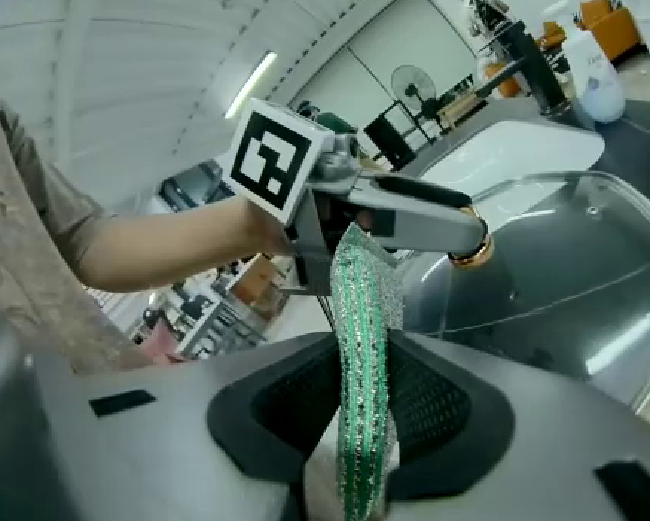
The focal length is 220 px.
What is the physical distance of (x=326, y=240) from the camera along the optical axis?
16.1 centimetres

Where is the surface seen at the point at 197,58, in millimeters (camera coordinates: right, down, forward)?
(-1555, -2114, 1789)

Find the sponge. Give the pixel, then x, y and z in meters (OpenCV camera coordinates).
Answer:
[359,353], at (0.014, 0.040, 0.095)

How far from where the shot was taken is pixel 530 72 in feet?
0.659

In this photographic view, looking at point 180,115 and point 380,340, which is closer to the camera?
point 380,340

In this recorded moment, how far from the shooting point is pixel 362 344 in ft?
0.311

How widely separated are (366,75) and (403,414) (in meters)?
4.550

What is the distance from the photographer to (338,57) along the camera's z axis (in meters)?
3.043

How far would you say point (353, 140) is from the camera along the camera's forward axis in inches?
6.84

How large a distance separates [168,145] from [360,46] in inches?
140.98

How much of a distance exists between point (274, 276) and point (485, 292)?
10.953 feet

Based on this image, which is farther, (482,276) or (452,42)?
(452,42)

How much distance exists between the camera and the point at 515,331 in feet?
0.446

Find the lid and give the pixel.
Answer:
[591, 265]

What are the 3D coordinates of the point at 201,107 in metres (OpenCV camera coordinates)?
(-1.892, -2.088, 2.676)

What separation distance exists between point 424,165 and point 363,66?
156.61 inches

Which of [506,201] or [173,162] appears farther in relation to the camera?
[173,162]

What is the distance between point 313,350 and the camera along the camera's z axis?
91 millimetres

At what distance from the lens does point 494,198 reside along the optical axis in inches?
9.64
